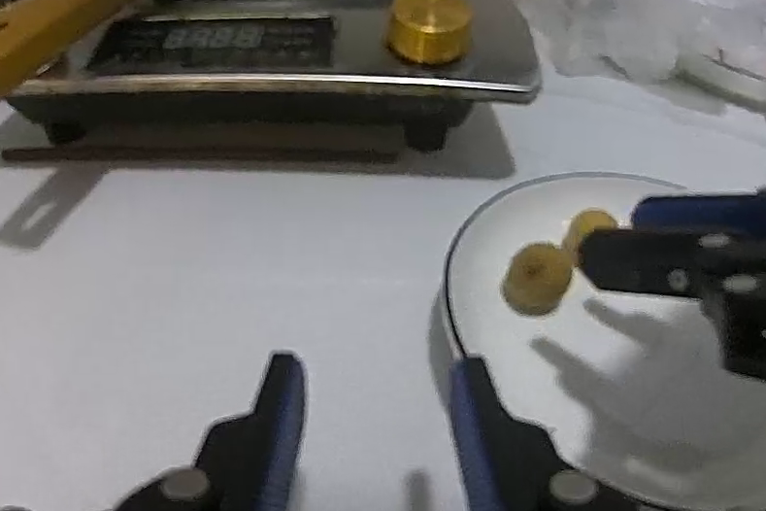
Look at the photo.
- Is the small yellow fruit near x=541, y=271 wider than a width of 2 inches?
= No.
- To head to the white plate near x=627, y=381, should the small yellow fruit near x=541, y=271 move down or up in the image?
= down
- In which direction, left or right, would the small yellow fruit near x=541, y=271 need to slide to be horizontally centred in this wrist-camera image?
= left
